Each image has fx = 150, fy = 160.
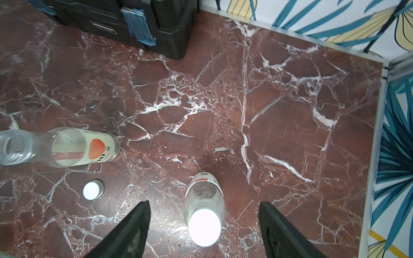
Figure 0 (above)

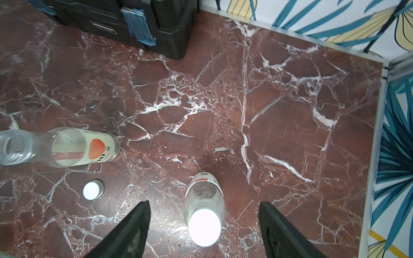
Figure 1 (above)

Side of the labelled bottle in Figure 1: left.
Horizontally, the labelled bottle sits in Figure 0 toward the left.
